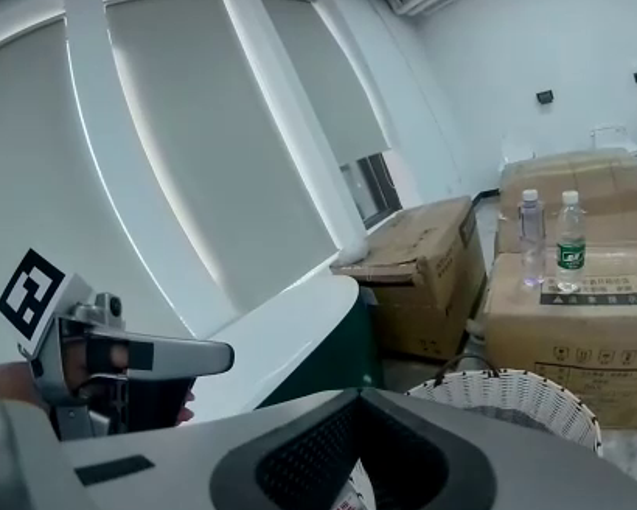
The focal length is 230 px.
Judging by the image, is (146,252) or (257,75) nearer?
(146,252)

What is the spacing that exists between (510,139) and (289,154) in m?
2.211

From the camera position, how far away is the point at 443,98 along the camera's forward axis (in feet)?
6.984

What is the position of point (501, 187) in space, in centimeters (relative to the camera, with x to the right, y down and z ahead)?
(62.0, -25.3, 65.7)

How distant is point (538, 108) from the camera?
1506 millimetres

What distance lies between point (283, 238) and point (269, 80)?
95.2cm

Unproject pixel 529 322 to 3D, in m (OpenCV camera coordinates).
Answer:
(0.444, 0.139, 0.365)

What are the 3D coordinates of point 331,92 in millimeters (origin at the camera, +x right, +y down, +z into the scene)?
(59, -1244, 1641)

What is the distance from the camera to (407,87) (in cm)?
179.9

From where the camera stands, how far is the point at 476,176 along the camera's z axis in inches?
90.49

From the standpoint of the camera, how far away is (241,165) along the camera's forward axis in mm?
1256

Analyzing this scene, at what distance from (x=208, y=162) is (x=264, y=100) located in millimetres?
541

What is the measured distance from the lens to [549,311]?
0.337m

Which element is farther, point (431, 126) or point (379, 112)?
point (431, 126)

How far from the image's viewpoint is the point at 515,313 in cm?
39.1

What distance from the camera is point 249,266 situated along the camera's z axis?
4.107 feet

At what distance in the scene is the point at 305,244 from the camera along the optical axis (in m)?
1.443

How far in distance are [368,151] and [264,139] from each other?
0.880 meters

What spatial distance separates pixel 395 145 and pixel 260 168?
1095 millimetres

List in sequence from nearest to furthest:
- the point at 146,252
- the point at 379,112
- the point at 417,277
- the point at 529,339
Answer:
1. the point at 529,339
2. the point at 417,277
3. the point at 146,252
4. the point at 379,112

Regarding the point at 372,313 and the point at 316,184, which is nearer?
the point at 372,313

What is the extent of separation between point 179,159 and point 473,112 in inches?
106.81

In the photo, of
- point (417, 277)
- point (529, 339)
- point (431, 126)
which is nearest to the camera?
point (529, 339)
